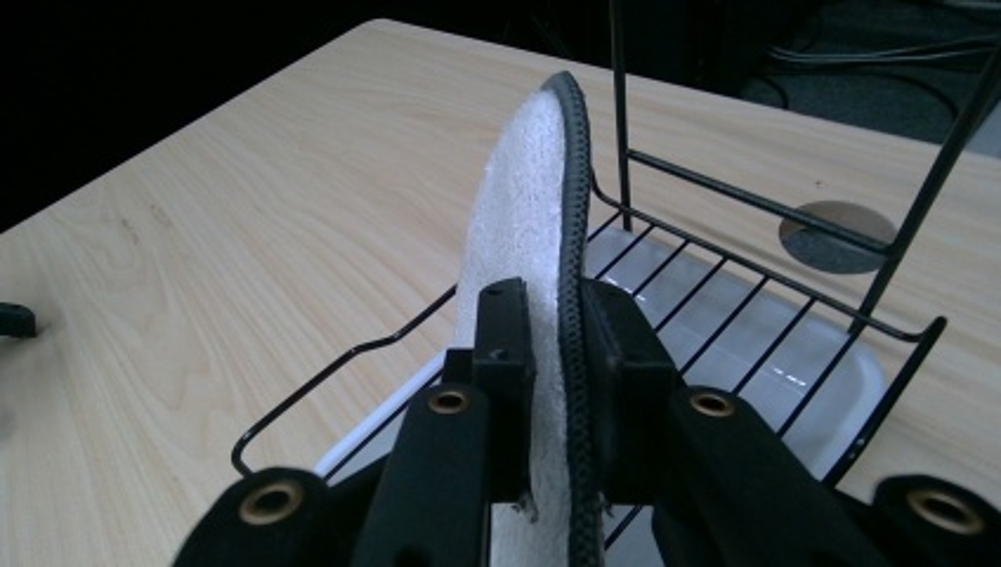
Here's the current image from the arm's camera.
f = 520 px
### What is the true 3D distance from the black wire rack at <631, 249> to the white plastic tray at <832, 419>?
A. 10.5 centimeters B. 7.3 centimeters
A

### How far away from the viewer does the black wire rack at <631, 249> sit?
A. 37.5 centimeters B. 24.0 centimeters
B

